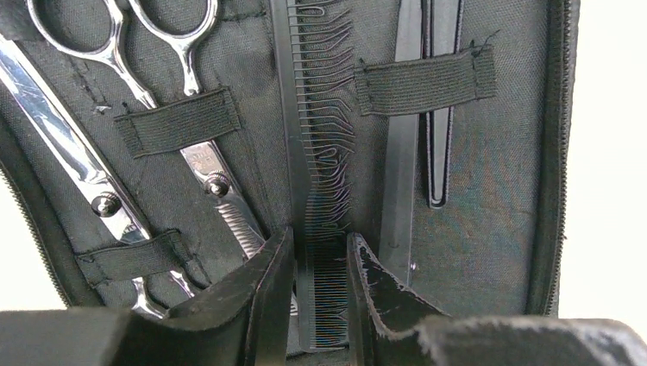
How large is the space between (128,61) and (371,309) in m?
0.118

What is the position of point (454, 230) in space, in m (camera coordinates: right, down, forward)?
(0.056, 0.020, 0.156)

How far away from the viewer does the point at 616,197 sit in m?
0.155

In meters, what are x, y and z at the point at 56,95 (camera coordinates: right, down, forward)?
(-0.095, -0.031, 0.135)

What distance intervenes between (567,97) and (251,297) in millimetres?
131

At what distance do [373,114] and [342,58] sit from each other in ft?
0.074

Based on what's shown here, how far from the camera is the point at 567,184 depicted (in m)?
0.151

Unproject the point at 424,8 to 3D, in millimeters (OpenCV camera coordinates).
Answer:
(33, -58, 120)

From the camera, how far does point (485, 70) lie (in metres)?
0.129

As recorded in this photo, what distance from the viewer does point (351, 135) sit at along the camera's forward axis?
5.39 inches

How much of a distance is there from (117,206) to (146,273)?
0.104 ft

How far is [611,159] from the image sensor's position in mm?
148

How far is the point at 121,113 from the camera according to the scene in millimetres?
138

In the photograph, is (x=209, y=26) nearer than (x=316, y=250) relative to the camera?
Yes

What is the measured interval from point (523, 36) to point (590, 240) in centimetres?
10.2

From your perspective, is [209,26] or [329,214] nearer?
[209,26]

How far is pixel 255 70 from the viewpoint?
13.1cm

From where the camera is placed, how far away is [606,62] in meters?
0.132

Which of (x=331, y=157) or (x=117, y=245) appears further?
(x=117, y=245)

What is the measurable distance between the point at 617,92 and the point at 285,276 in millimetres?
143

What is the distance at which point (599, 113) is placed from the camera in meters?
0.140
